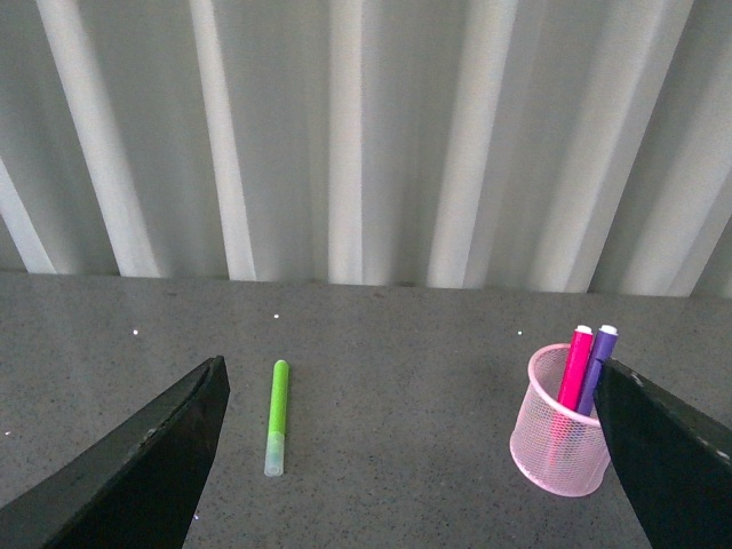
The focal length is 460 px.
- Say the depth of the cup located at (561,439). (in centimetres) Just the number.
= 35.7
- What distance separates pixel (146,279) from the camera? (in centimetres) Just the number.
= 64.9
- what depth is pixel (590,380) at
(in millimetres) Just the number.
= 349
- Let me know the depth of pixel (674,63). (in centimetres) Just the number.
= 54.8
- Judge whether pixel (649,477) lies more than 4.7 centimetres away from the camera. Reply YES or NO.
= YES
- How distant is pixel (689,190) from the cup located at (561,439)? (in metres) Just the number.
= 0.441
